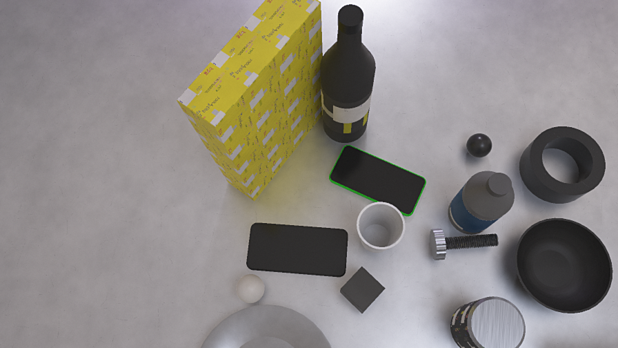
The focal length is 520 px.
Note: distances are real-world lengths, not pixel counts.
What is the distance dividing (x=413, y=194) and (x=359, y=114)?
16.3 centimetres

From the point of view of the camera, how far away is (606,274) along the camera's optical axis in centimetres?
75.0

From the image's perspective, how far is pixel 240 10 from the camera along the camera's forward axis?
0.967 meters

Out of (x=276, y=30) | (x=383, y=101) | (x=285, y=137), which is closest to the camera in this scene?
(x=276, y=30)

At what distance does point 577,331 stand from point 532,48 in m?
0.477

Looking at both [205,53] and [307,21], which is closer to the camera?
[307,21]

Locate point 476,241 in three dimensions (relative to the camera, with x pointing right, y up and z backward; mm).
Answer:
(252, -101, -780)

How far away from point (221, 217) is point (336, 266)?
20.3cm

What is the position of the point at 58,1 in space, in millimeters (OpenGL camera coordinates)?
(-477, 329, -990)

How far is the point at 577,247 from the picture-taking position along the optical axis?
787mm

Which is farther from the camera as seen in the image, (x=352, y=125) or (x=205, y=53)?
(x=205, y=53)

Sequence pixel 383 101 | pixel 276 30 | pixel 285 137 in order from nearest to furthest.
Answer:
pixel 276 30 < pixel 285 137 < pixel 383 101

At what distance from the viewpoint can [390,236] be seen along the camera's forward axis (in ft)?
2.651

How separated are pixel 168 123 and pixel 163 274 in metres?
0.258

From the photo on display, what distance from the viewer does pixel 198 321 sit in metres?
0.791

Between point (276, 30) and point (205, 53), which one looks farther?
point (205, 53)

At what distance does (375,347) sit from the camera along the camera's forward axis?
768 mm

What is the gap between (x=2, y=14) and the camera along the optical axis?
0.986m

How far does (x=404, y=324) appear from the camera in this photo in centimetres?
77.7

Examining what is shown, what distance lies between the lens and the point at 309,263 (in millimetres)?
804

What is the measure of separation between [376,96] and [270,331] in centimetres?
42.8

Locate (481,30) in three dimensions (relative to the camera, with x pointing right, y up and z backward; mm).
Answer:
(310, 258, -932)

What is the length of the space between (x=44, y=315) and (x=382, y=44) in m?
0.716
